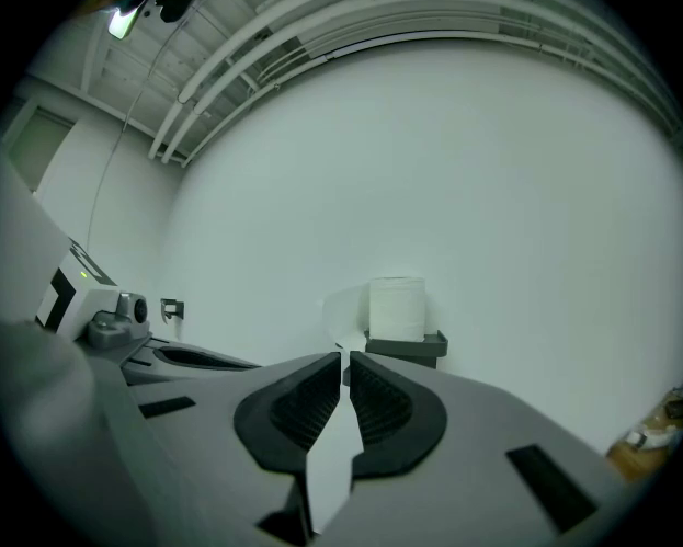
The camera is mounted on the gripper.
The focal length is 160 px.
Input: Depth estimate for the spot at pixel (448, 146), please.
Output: roughly 30.1 cm
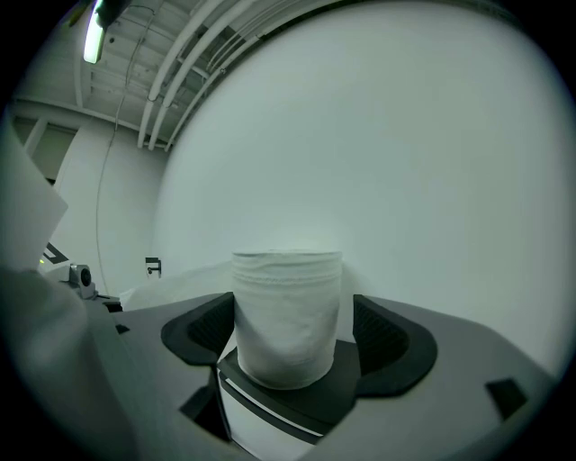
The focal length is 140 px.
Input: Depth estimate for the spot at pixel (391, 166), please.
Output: roughly 10.9 cm
